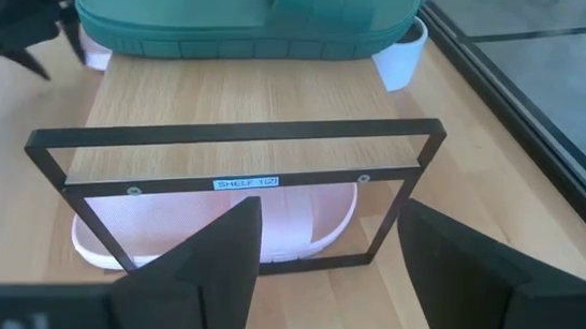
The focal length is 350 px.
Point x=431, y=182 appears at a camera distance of 38.1 centimetres.
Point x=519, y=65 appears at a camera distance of 203.6 centimetres.
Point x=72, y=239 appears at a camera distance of 29.5 centimetres.
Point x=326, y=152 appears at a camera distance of 20.6 centimetres.
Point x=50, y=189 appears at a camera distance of 35.0 centimetres.
